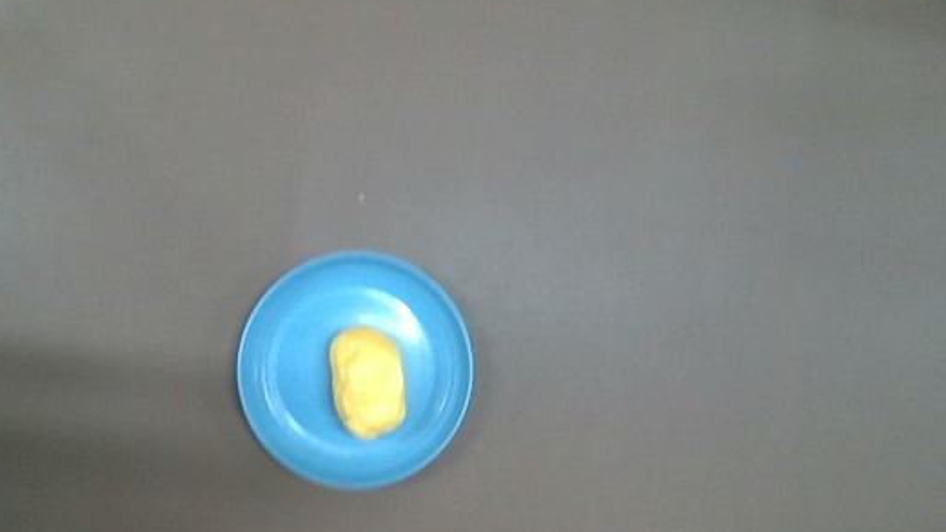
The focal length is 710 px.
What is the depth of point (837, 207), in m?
0.616
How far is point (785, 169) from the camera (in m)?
0.614
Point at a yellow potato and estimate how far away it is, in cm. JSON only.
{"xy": [365, 358], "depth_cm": 56.4}
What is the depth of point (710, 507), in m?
0.617
